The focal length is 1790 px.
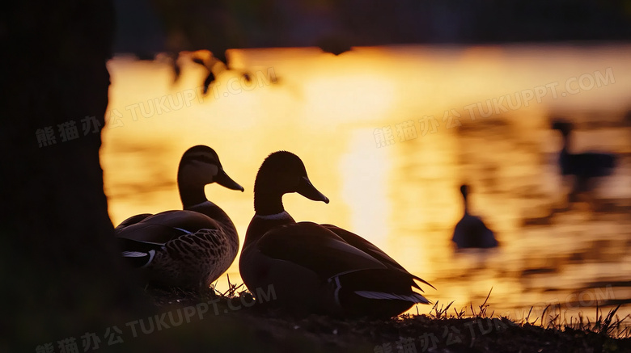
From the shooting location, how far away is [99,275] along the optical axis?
9.73m

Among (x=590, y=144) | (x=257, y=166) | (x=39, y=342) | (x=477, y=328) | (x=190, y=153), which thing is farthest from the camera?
(x=590, y=144)

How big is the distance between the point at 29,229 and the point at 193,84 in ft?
135

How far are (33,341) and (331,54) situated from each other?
2022 mm

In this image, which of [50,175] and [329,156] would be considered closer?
[50,175]

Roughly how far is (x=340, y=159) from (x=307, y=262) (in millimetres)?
29153

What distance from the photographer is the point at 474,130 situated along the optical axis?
5325cm

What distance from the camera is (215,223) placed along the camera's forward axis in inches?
529

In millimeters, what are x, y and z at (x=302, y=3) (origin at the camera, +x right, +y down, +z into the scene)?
(-77, -997, 10305)

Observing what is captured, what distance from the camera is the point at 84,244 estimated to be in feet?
31.7

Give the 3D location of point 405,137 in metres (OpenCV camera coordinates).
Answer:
(2.55, -1.10, 50.62)

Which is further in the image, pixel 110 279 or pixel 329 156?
pixel 329 156

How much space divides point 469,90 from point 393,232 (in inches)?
1809

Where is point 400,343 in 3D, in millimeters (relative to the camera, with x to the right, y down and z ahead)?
(481, 953, 10180)

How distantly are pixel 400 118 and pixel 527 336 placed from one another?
4475 cm

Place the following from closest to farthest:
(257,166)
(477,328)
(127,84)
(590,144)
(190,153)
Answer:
(477,328) < (190,153) < (257,166) < (590,144) < (127,84)

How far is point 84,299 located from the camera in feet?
31.2

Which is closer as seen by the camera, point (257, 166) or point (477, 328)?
point (477, 328)

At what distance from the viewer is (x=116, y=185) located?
33031 millimetres

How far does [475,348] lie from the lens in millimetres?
10266

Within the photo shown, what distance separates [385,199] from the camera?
3080 centimetres

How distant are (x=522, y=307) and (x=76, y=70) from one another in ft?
25.2

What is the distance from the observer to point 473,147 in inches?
1786
